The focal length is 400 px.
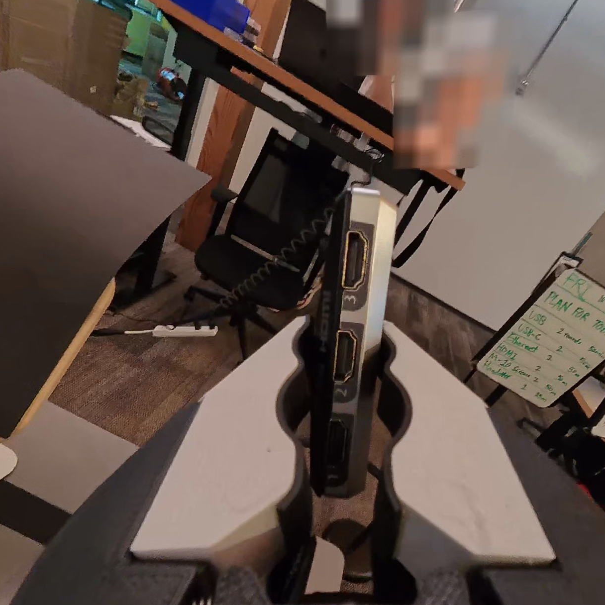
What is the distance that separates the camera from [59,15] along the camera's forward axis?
3196 millimetres

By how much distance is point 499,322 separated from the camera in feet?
14.592

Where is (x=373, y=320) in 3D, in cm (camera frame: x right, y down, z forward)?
(2.2, 0.6, 11.7)

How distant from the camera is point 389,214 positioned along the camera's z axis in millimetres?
118

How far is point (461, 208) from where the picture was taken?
4.148 m

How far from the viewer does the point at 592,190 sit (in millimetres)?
3799

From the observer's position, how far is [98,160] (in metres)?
0.584

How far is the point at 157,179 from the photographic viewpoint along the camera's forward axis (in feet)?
1.967

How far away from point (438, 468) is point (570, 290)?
3.216 feet

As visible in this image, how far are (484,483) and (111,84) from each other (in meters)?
4.505

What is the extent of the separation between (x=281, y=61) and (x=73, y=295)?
1451mm

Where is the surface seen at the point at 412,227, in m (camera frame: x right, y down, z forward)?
(1.161, -0.721, 4.140)

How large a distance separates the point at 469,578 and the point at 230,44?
1619mm

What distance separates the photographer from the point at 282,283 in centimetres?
206.8

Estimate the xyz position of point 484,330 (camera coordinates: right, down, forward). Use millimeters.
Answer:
(2180, 352, 4513)

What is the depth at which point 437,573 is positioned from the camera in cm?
5.8
